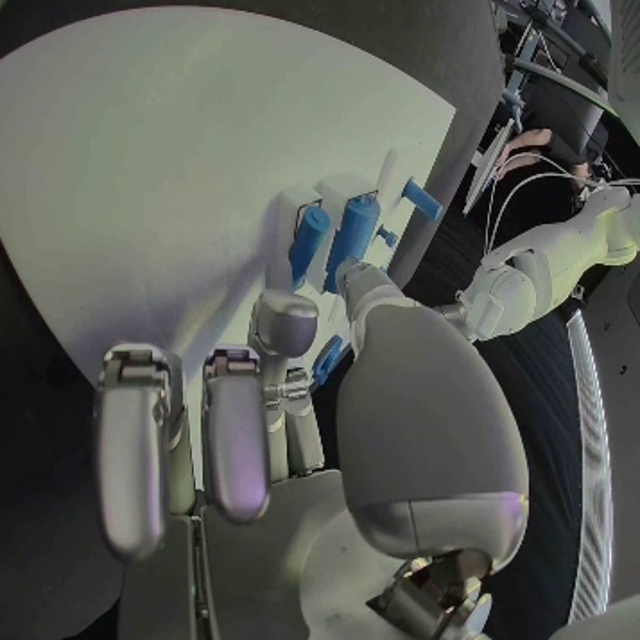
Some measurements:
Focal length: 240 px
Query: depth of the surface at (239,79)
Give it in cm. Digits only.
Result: 6.7
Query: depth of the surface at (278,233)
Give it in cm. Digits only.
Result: 12.9
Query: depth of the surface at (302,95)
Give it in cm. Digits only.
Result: 9.1
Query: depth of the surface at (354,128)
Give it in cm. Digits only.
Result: 12.9
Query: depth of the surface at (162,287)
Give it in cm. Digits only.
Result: 9.0
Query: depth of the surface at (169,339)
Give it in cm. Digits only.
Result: 10.6
